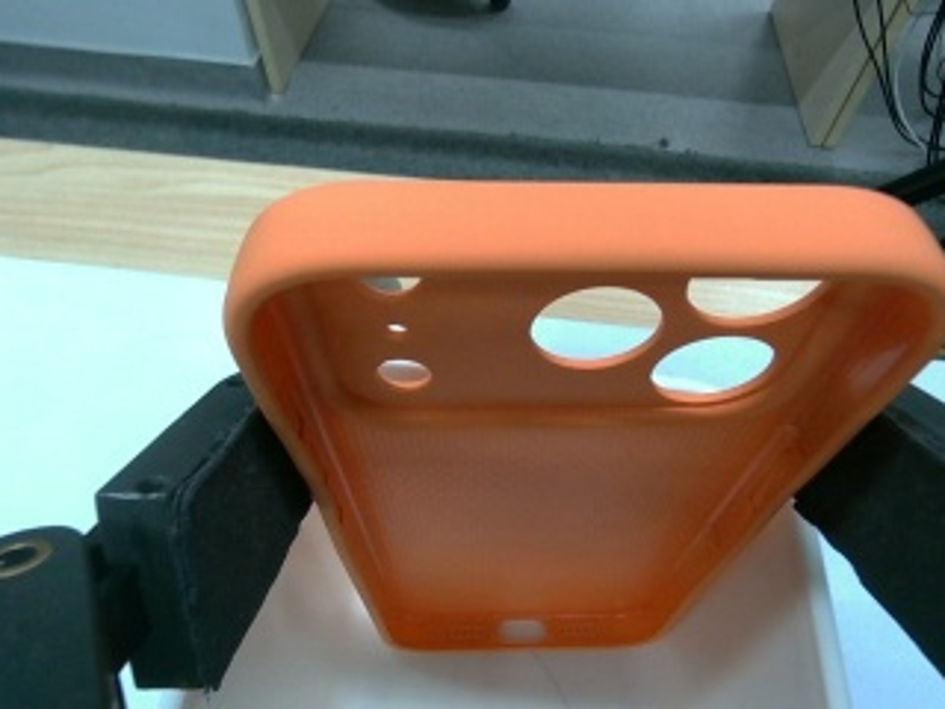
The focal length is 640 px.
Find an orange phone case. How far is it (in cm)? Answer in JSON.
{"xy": [544, 488], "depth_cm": 9.9}
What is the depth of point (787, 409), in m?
0.083
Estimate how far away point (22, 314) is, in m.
0.244
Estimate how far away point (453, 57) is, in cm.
148.0
